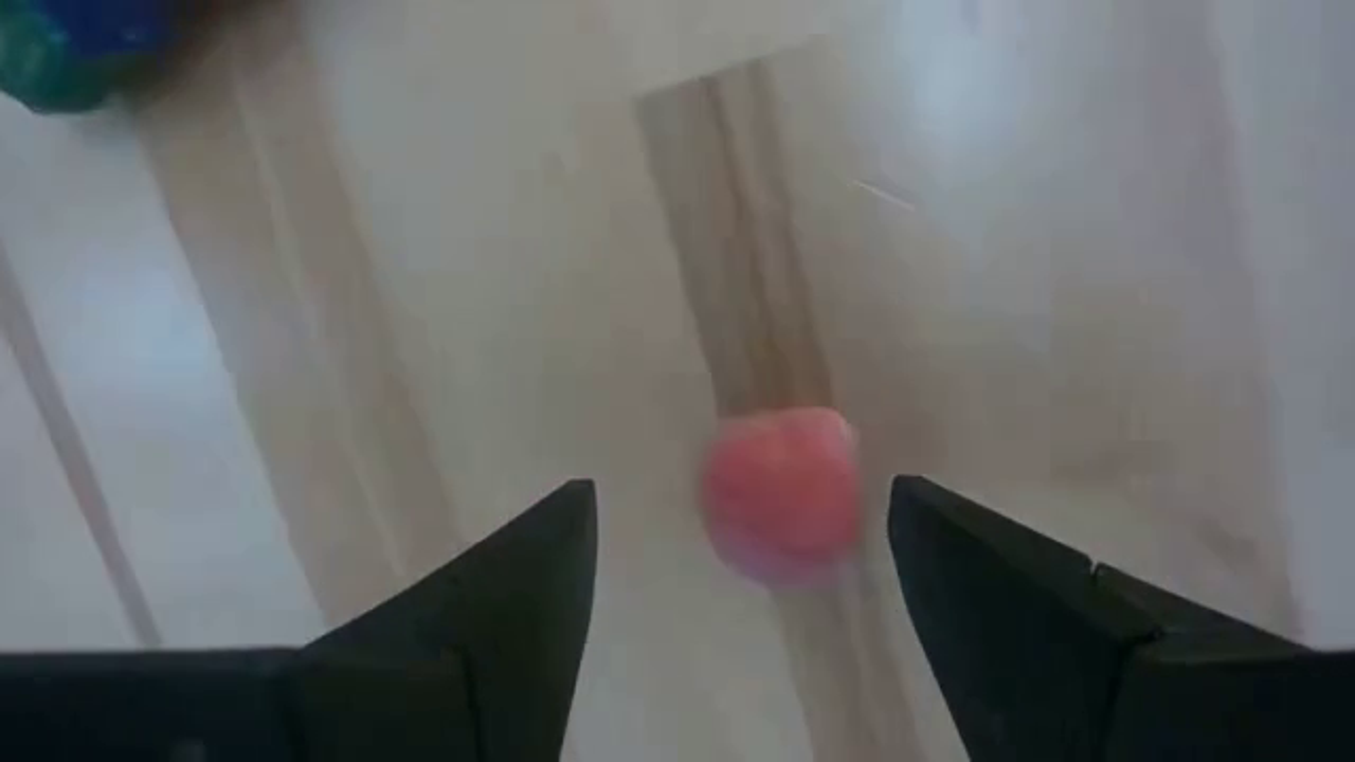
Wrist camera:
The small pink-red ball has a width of 28 mm.
